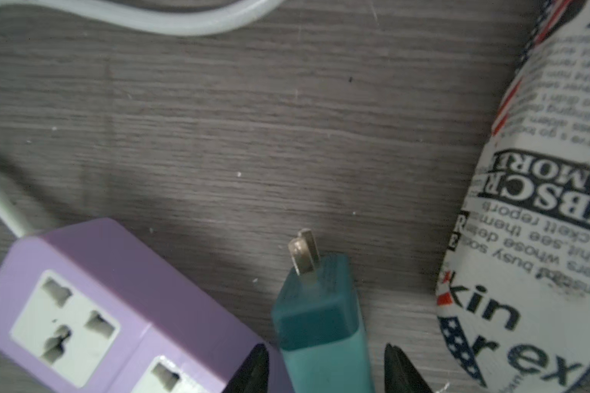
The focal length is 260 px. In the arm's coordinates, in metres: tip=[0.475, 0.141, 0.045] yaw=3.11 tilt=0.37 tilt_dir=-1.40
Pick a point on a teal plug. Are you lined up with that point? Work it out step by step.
Teal plug: at (325, 338)
Going straight down, the gripper lands at: (331, 358)
Offset right in the picture ≈ -0.001 m
Offset up in the picture ≈ 0.016 m
Picture right, in the arm's axes = (cos(yaw), sin(yaw)) = (cos(3.11), sin(3.11)) = (-1.000, 0.032)
Picture up, in the arm's axes = (-sin(yaw), cos(yaw)) = (-0.032, -1.000)
Move = offset right · picture right + offset up · picture up = -0.001 · (-1.000, 0.032) + 0.016 · (-0.032, -1.000) = (0.000, -0.016) m
Target = tip + move = (0.475, 0.141) + (0.000, -0.016) = (0.475, 0.125) m
Distance to move = √(0.000² + (-0.016)²) = 0.016 m
Lined up (within 0.02 m)? 0.016 < 0.02, so yes
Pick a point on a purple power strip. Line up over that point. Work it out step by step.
Purple power strip: at (95, 318)
Going straight down, the gripper lands at: (331, 358)
Offset right in the picture ≈ -0.086 m
Offset up in the picture ≈ 0.013 m
Picture right, in the arm's axes = (cos(yaw), sin(yaw)) = (cos(3.11), sin(3.11)) = (-1.000, 0.032)
Picture up, in the arm's axes = (-sin(yaw), cos(yaw)) = (-0.032, -1.000)
Move = offset right · picture right + offset up · picture up = -0.086 · (-1.000, 0.032) + 0.013 · (-0.032, -1.000) = (0.086, -0.016) m
Target = tip + move = (0.475, 0.141) + (0.086, -0.016) = (0.561, 0.125) m
Distance to move = √(0.086² + (-0.016)²) = 0.087 m
Lined up to begin with (within 0.02 m)? 0.087 ≥ 0.02, so no
